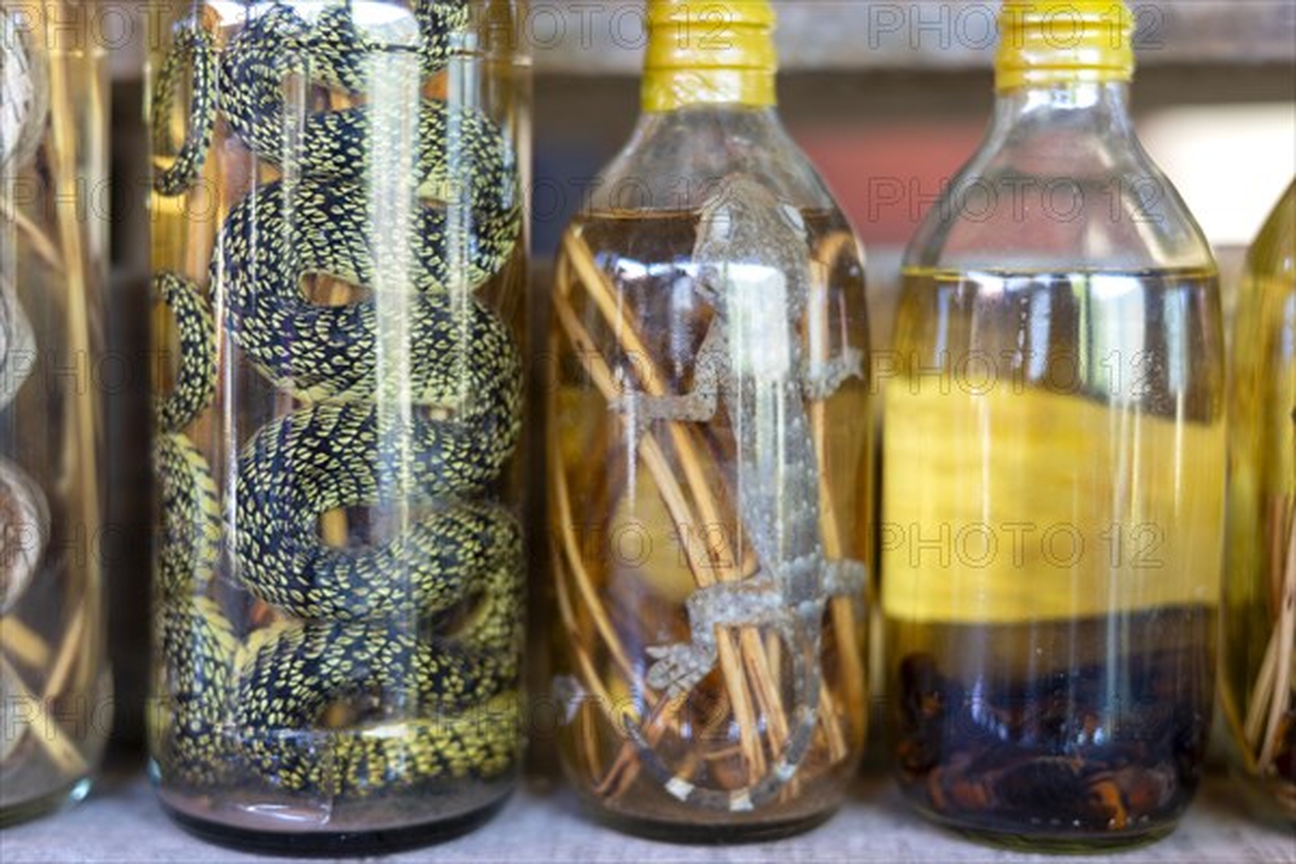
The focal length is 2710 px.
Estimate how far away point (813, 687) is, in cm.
50.8
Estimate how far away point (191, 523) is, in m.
0.51
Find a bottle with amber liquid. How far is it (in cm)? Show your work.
Pixel: (1264, 521)
Endpoints: (1260, 811), (1294, 184)
Apparent size = sqrt((1294 - 1260)**2 + (811 - 184)**2) = 628 px
True size ~ 12.0 cm
Depth = focal length * true size / apparent size = 2710 * 12.0 / 628 = 51.8 cm
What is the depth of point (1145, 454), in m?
0.50
